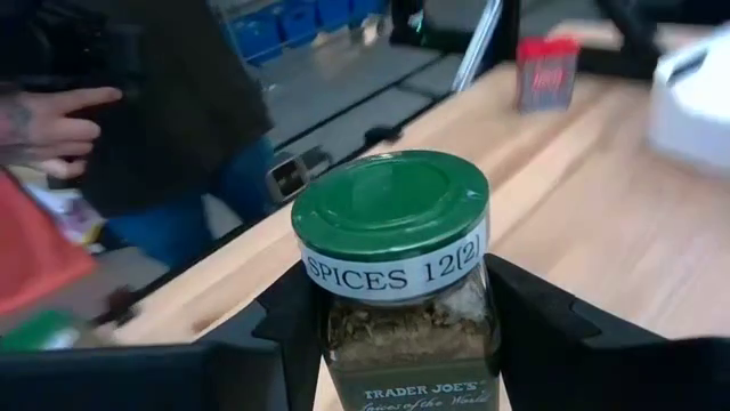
[request] Locate a green-lidded jar and estimate the distance from the camera (inches). It may not be in the frame, in which case answer unknown.
[reply] 394,280, 2.9 inches
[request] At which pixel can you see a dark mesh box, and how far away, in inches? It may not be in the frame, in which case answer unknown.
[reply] unknown
